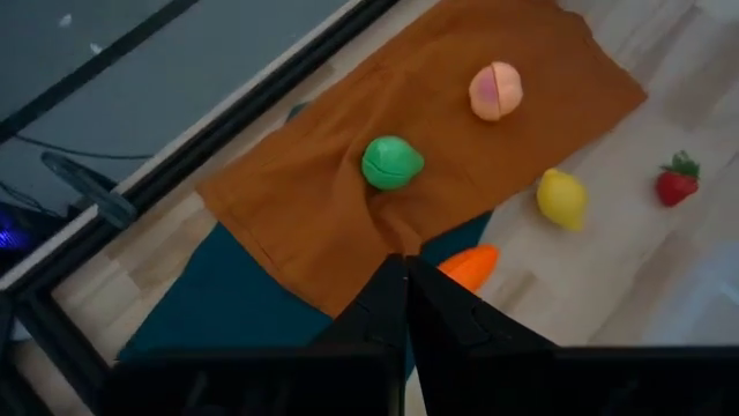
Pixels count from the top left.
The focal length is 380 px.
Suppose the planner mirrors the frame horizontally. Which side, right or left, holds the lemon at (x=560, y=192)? left
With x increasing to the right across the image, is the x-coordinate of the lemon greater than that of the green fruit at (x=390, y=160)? yes
